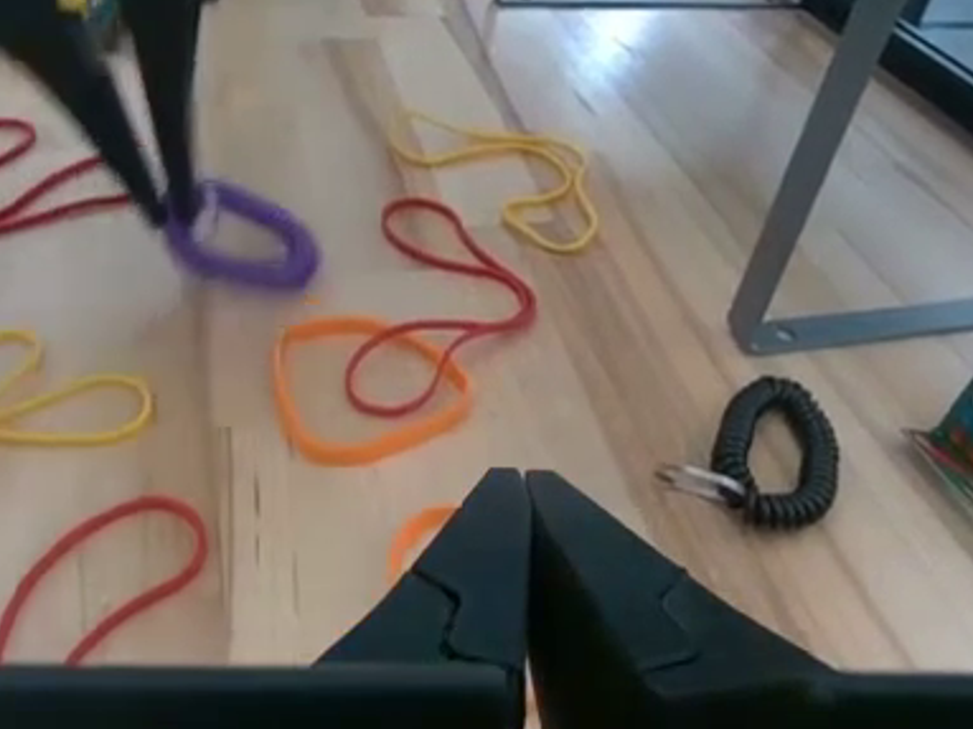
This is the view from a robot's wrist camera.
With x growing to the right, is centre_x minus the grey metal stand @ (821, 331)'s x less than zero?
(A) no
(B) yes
B
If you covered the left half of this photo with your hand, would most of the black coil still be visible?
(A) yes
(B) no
A
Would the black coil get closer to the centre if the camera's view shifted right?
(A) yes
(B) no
A
